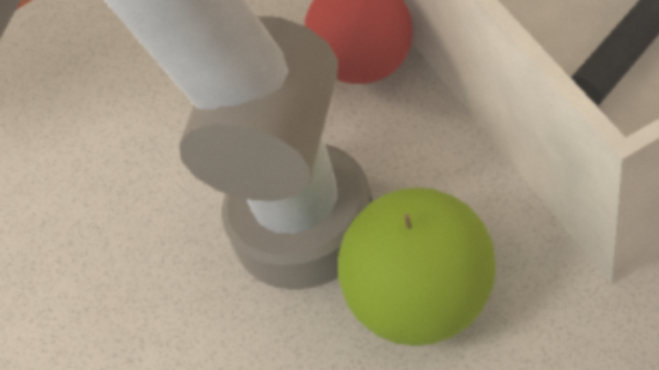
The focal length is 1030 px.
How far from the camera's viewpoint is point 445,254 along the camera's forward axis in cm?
50.8

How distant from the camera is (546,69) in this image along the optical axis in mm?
500

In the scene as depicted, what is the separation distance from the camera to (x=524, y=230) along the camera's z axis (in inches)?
23.20

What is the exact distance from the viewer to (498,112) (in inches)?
23.34

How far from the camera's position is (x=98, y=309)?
2.009ft
